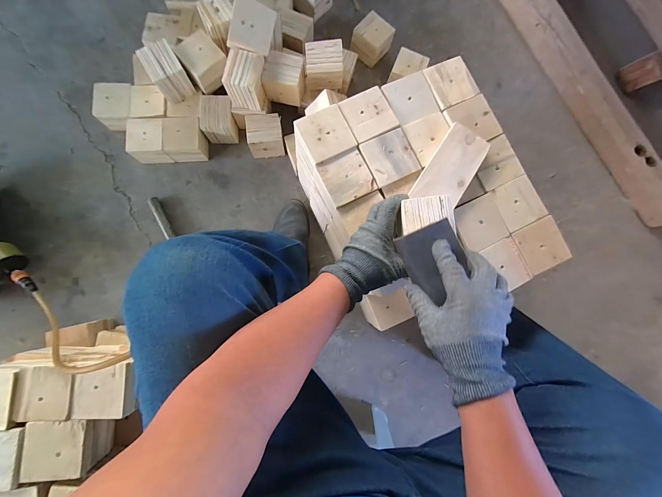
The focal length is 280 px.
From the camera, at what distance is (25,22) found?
898 millimetres

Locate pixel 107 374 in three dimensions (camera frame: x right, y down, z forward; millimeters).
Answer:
(-382, 215, 479)

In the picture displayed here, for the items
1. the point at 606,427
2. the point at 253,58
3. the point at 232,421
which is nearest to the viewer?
the point at 232,421

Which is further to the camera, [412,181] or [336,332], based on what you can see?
[336,332]

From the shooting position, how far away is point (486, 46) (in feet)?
3.032

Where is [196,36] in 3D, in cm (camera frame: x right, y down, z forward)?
(-34.8, -54.8, 72.5)

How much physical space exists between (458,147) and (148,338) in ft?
1.870

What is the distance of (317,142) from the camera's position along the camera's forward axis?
52.4 cm

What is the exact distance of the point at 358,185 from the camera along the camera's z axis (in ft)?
1.721

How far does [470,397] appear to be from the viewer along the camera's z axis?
299 mm

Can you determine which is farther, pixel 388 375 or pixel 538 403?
pixel 388 375

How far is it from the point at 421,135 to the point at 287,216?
1.262 ft

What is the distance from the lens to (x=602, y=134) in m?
0.871

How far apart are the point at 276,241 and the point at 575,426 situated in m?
0.540

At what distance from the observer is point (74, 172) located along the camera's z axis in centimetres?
82.6

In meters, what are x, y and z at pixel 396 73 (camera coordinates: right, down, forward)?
(0.192, -0.517, 0.827)

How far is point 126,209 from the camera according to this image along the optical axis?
0.802m

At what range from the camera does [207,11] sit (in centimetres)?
70.3

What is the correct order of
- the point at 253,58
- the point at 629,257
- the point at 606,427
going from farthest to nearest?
the point at 629,257
the point at 253,58
the point at 606,427

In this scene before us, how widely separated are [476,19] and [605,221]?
2.574 ft

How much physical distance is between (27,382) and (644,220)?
5.222 feet

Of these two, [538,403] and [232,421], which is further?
[538,403]

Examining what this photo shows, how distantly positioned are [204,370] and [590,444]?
1.462 feet
